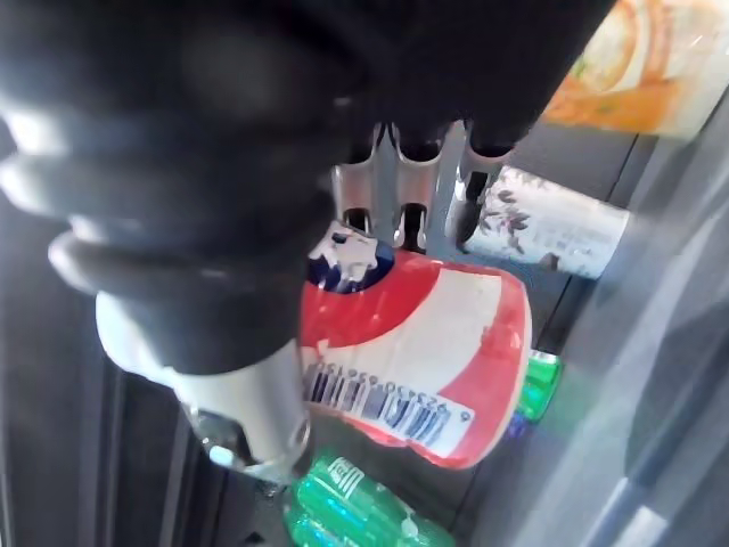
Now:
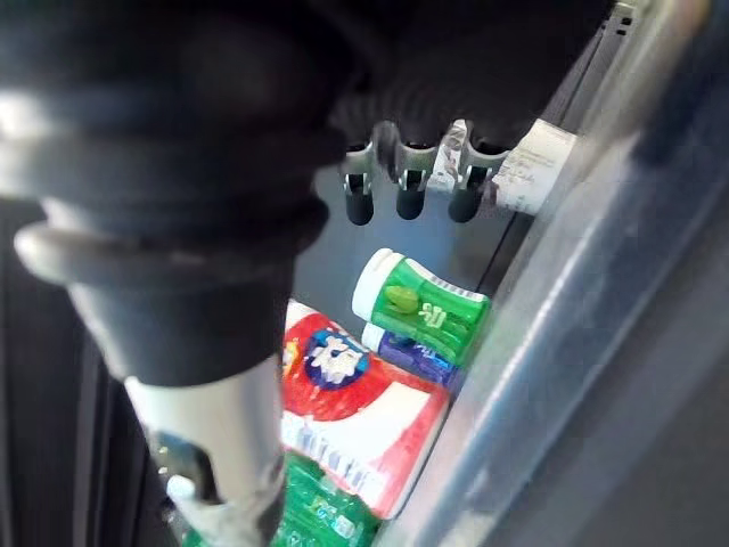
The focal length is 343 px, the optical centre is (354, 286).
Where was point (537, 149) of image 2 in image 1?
[591, 227]
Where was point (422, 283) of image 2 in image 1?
hidden
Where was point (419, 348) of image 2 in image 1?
hidden
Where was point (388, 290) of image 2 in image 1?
hidden
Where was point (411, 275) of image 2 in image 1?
hidden
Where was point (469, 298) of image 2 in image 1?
[541, 359]
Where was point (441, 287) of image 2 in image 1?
hidden
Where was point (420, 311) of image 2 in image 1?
hidden
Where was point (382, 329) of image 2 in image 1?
hidden
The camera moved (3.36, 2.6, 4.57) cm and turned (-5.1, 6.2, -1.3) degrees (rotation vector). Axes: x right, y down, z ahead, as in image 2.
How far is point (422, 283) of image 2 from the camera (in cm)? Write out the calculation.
In image 1: hidden, so can't triangulate
Depth ≈ 23.8 cm
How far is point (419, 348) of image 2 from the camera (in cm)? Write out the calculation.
In image 1: hidden, so can't triangulate
Depth ≈ 23.9 cm
